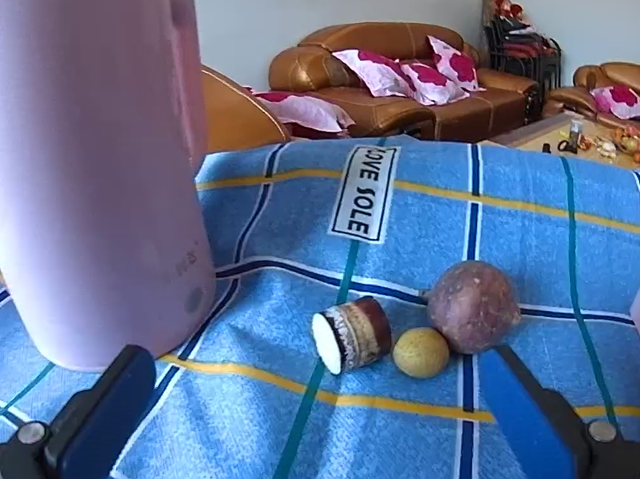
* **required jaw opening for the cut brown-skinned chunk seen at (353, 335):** 39 mm
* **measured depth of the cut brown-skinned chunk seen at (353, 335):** 180 mm
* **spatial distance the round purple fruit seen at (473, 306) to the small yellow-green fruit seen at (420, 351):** 33 mm
